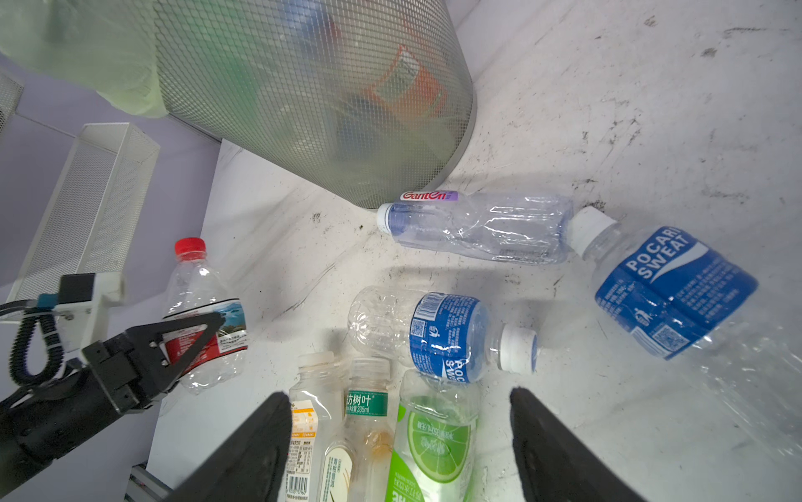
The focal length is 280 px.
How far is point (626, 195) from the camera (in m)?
0.23
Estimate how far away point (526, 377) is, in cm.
23.0
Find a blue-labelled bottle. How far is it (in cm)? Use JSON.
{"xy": [438, 331], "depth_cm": 21.3}
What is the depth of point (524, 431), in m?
0.08
